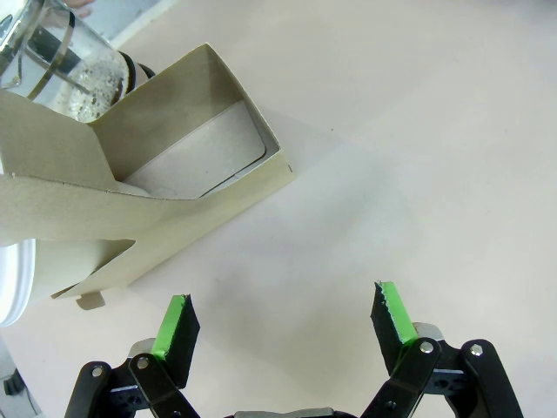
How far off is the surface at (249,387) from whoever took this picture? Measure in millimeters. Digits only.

234

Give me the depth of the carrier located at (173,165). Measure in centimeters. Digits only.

25.7

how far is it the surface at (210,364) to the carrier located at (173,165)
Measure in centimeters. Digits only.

17.1

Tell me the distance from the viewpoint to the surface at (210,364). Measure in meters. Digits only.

0.240

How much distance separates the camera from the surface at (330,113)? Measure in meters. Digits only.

0.244

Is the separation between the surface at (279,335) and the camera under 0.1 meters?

no

